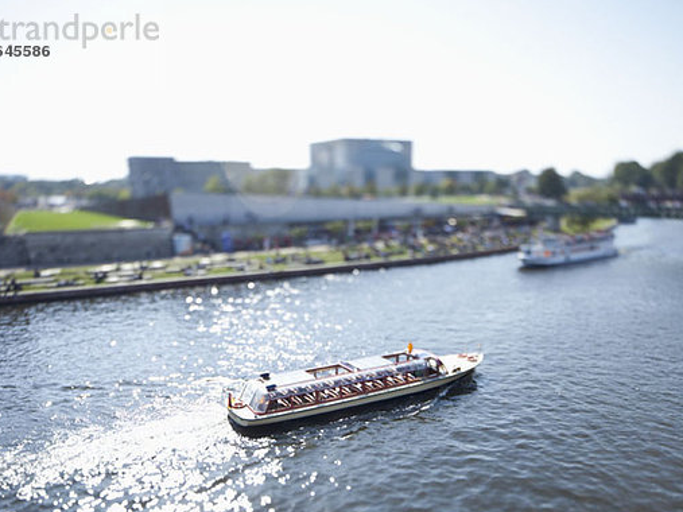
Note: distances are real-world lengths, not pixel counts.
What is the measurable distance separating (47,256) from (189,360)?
47287 mm

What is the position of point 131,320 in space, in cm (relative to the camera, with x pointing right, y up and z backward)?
(-1988, -610, -4888)

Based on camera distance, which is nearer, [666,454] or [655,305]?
[666,454]

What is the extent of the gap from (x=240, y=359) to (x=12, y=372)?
14.9 metres

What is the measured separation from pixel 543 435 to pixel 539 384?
6759 millimetres

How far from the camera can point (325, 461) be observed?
2374 centimetres

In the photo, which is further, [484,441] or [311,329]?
[311,329]

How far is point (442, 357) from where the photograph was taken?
34922 millimetres

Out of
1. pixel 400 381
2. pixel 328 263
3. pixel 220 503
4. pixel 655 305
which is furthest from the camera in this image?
pixel 328 263

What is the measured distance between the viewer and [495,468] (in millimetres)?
22804

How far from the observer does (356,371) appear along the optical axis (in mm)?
30803

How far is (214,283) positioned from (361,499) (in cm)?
4843

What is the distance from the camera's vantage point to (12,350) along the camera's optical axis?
131 feet

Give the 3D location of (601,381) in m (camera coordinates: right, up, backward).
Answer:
(16.89, -8.19, -31.98)

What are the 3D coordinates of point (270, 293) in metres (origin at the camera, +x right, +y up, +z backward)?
(-8.52, -4.48, -61.14)

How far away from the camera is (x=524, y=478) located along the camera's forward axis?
2192 cm

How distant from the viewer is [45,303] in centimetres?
5609

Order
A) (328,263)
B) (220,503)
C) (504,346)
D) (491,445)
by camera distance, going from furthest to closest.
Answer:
(328,263), (504,346), (491,445), (220,503)

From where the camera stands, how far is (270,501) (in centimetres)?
2091

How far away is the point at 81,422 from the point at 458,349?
83.9 ft

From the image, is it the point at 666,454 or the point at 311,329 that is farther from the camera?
the point at 311,329

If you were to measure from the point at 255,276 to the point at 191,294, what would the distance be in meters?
10.1

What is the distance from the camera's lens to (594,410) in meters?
28.1
